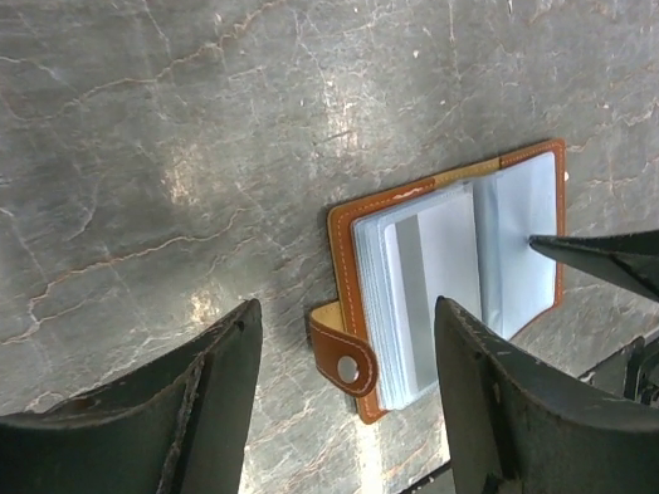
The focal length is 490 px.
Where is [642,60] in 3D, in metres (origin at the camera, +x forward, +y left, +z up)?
(0.308, -0.203, 0.121)

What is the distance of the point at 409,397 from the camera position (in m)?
0.227

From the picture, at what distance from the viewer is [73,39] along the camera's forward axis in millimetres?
139

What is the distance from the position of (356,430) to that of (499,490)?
0.509 ft

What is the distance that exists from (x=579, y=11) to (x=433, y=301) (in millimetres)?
181

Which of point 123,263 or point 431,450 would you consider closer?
point 123,263

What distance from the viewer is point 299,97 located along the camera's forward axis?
0.180 metres

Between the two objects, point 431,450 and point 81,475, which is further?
point 431,450

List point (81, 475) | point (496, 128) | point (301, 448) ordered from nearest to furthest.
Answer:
1. point (81, 475)
2. point (301, 448)
3. point (496, 128)

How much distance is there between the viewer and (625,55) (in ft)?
0.968

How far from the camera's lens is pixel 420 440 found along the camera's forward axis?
25.9 cm

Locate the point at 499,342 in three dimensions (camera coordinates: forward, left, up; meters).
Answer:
(0.106, -0.037, -0.021)

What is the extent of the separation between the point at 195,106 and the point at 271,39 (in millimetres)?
36

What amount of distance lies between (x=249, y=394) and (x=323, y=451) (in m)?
0.107

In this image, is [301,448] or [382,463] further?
[382,463]

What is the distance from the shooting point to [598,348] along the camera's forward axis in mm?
355

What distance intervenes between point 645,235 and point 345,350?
0.440ft

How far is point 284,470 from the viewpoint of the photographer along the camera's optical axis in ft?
0.695

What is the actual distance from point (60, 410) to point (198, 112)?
11.2 centimetres

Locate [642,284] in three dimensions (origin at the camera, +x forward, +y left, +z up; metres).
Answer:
(0.218, -0.143, -0.017)

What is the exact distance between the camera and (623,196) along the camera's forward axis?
12.96 inches

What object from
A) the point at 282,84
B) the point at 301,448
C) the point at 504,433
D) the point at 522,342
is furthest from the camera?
the point at 522,342

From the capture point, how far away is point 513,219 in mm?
246
